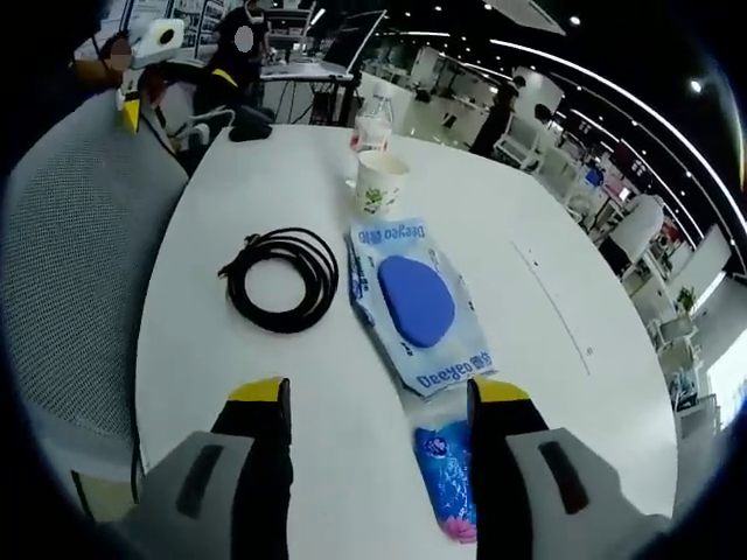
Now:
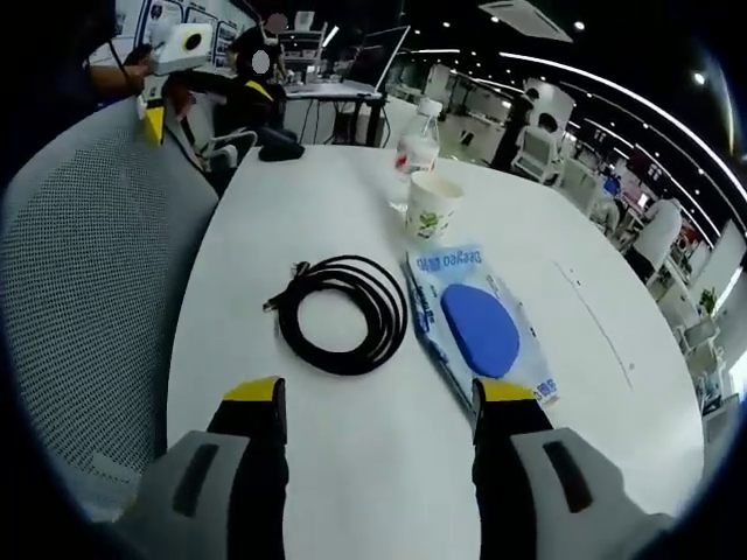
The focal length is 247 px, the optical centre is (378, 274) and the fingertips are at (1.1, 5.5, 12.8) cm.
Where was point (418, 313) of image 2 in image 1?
[353, 281]
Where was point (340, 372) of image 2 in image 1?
[277, 330]
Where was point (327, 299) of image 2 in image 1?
[273, 266]
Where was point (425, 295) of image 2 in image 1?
[362, 265]
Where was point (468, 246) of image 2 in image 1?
[411, 221]
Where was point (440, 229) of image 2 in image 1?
[385, 204]
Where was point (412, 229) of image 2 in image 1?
[360, 204]
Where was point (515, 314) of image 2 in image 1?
[453, 287]
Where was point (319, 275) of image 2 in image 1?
[267, 246]
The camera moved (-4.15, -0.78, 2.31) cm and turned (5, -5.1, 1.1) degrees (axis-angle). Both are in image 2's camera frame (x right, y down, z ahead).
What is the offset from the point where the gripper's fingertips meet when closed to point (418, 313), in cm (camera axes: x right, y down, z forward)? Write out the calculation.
Same point in image 1: (353, 281)
Lens distortion: small
Corrected for the turn = (353, 281) rotated by (-5, 5.1, -1.1) degrees = (375, 303)
Disparity in x = 375 - 418 = -43 px
Pixels from centre = 375 - 378 = -3 px
Depth = (focal length · move right - pixels from centre · move ahead) / disparity = (247 · (-4.15) - (-3) · 2.31) / (-43) = (-1025.05 - (-6.93)) / (-43) = -1018.12 / (-43) = 23.7 cm
Right of the camera = (x - centre x) · depth / focal length = (418 - 378) · 23.7 / 247 = 3.8 cm
Down from the camera = (y - centre y) · depth / focal length = (313 - 274) · 23.7 / 247 = 3.7 cm
From the fingertips = (right, down, depth) - fingertips = (3.8, 3.7, 23.7) - (1.1, 5.5, 12.8) = (2.7, -1.8, 10.9) cm
Between the fingers? no
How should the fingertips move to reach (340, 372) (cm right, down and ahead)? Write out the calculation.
Same point in image 1: (277, 330)
Lens distortion: too large to triangulate
Depth ≈ 18.1 cm
Right of the camera ≈ -3.0 cm
Down from the camera ≈ 7.7 cm
From the fingertips = (right, down, depth) - fingertips = (-3.0, 7.7, 18.1) - (1.1, 5.5, 12.8) = (-4.1, 2.2, 5.3) cm
Between the fingers? no
